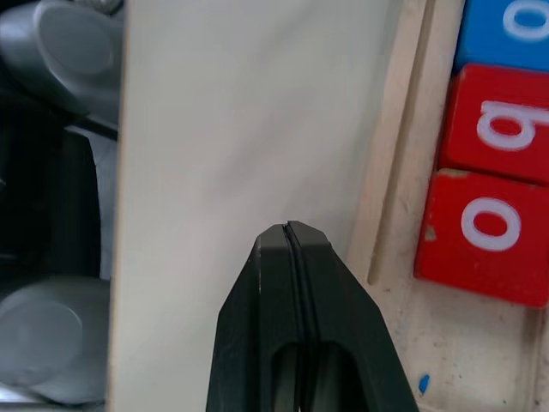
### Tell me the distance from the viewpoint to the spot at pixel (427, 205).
Roughly 8.9 cm.

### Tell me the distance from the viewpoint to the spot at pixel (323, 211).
Roughly 10.7 cm.

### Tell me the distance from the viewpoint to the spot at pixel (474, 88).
Roughly 9.3 cm.

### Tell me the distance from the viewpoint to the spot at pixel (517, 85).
Roughly 9.2 cm.

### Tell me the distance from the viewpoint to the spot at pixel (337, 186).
Roughly 10.8 cm.

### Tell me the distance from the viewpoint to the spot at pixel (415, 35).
Roughly 10.6 cm.

